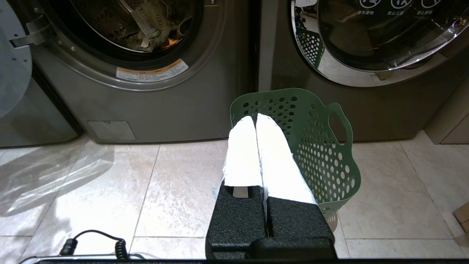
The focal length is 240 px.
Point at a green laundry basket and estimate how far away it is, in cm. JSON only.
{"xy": [298, 112], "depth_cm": 80.8}
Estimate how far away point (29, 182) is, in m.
0.919
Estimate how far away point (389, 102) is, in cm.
82.8
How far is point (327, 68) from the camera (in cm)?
71.6
